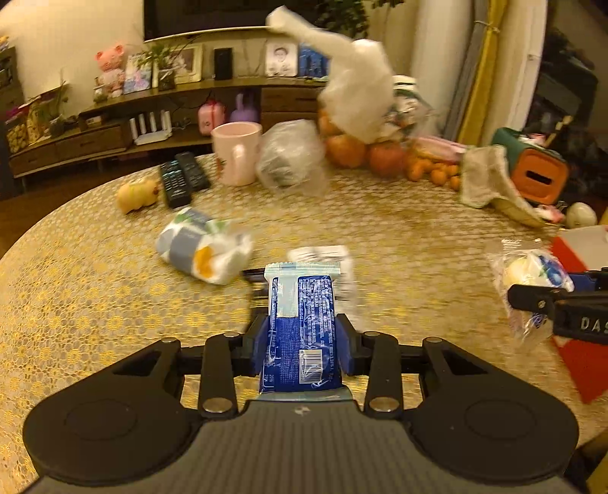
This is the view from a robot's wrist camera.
Q1. How far does the spot at <395, 44> lie from the point of view of this shot (millimetres)?
A1. The camera is 1334 millimeters from the spot at <395, 44>.

Q2. Along the viewing direction, how far away is the spot at <323, 22> (millimetres)?
A2. Maybe 1190 millimeters.

Q3. At what distance from the camera does the spot at <208, 123> appear (millimetres)?
A3. Approximately 1418 millimeters.

Q4. Please report the distance between the lens and the spot at <480, 225>. I need it in millimetres.
A4. Depth: 430 millimeters.

Q5. At what distance from the camera does the spot at <373, 312> appear (millimetres)?
A5. Roughly 290 millimeters.

